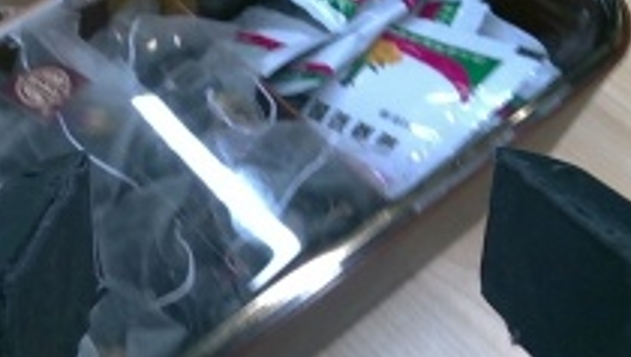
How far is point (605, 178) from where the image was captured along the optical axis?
271 mm

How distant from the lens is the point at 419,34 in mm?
235

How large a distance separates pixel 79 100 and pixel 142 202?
37mm

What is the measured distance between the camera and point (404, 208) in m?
0.17

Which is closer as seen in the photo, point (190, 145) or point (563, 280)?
point (563, 280)

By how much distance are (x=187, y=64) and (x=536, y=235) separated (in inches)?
5.19

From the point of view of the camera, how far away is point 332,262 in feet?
0.52

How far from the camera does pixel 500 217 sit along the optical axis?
9.9cm

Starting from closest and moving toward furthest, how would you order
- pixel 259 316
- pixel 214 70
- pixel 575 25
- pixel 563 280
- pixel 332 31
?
pixel 563 280, pixel 259 316, pixel 214 70, pixel 332 31, pixel 575 25

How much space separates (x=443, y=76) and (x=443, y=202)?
0.06m

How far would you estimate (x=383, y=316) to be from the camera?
0.729ft

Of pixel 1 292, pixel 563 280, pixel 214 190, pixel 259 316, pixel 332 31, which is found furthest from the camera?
pixel 332 31

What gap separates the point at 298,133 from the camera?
0.19m

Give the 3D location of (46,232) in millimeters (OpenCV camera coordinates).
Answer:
(-32, 6, 74)

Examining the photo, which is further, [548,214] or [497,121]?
[497,121]

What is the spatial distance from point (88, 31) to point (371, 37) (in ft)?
0.31

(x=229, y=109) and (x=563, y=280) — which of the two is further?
(x=229, y=109)

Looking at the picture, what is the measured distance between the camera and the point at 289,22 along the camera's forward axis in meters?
0.24

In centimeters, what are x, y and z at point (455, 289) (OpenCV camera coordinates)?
(4.7, 3.8, 23.3)

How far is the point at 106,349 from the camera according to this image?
14.4 cm

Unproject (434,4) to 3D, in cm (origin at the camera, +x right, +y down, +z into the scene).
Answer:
(4.4, -6.6, 25.3)

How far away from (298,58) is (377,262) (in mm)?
82

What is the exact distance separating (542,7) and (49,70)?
18.5 cm
